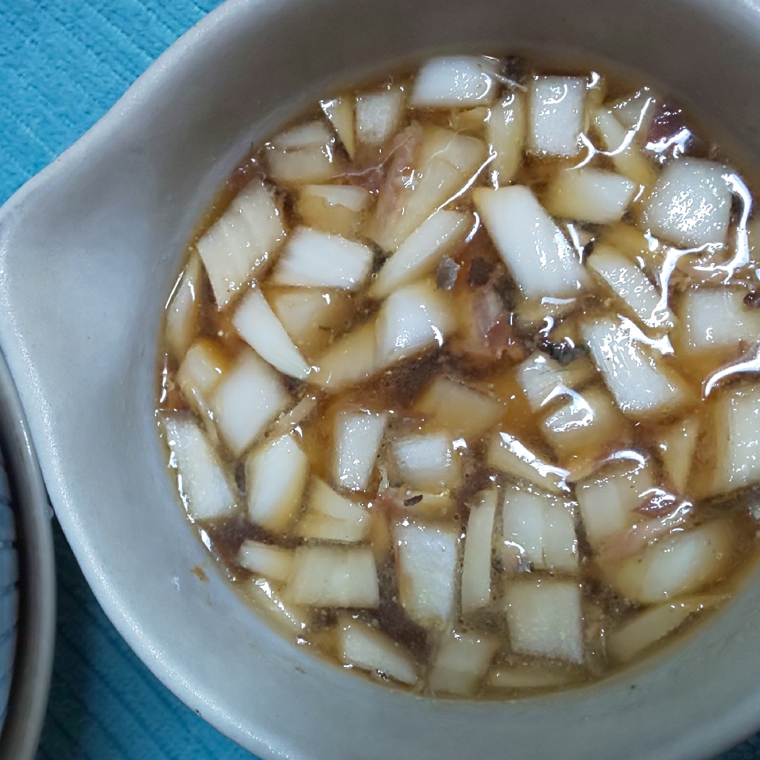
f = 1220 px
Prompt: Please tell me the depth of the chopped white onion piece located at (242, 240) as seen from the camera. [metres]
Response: 0.211 metres.

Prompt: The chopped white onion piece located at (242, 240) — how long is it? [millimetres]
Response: 22 millimetres.

